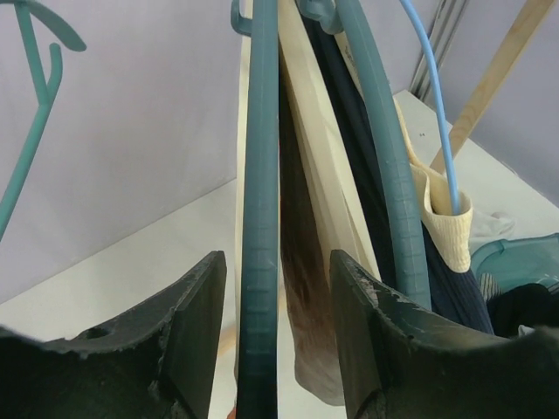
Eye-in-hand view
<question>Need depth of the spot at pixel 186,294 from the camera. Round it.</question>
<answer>Around 10 cm.</answer>
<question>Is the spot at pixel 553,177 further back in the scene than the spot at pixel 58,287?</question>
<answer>Yes.</answer>
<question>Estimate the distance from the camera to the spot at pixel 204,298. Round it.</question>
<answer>Around 10 cm.</answer>
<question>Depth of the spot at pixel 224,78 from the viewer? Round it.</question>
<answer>Around 52 cm.</answer>
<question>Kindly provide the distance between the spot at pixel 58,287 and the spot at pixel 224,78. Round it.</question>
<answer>Around 40 cm.</answer>
